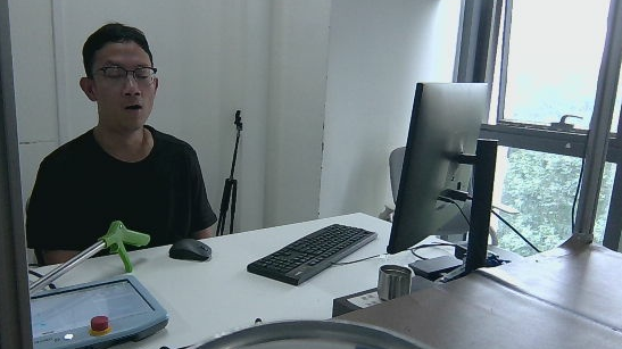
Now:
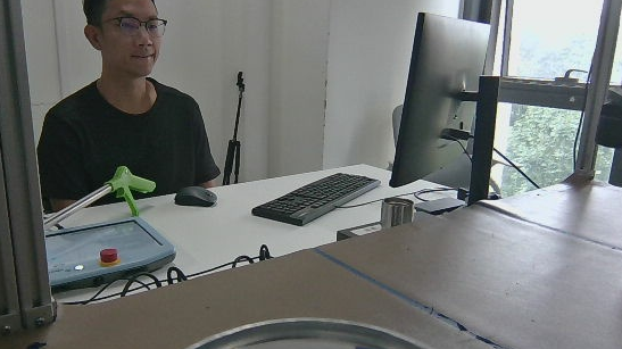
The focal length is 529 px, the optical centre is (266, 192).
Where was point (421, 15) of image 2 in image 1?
[420, 85]
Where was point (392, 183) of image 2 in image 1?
[391, 248]
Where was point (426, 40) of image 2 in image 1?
[425, 106]
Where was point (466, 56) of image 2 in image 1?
[464, 119]
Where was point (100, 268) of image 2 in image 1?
[90, 338]
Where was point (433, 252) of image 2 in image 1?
[432, 333]
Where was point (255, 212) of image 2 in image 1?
[250, 268]
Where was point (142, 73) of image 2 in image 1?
[135, 123]
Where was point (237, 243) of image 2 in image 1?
[230, 307]
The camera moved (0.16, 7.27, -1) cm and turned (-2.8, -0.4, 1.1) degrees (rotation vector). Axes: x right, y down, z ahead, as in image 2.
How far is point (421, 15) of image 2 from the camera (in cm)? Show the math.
In image 1: (420, 85)
Lens distortion: small
Corrected for the turn = (420, 85) rotated by (2.8, 0.4, -1.1) degrees = (423, 55)
Disparity in y = 55 - 15 = 40 px
Pixels from centre = 55 - 192 = -137 px
Depth = (focal length * move down - pixels from centre * move ahead) / disparity = (529 * 7.27 - (-137) * (-1)) / 40 = (3845.83 - 137) / 40 = 3708.83 / 40 = 92.7 cm
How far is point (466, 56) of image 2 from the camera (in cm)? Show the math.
In image 1: (464, 119)
Lens distortion: small
Corrected for the turn = (464, 119) rotated by (2.8, 0.4, -1.1) degrees = (468, 88)
Disparity in y = 88 - 56 = 32 px
Pixels from centre = 88 - 192 = -104 px
Depth = (focal length * move down - pixels from centre * move ahead) / disparity = (529 * 7.27 - (-104) * (-1)) / 32 = (3845.83 - 104) / 32 = 3741.83 / 32 = 116.9 cm
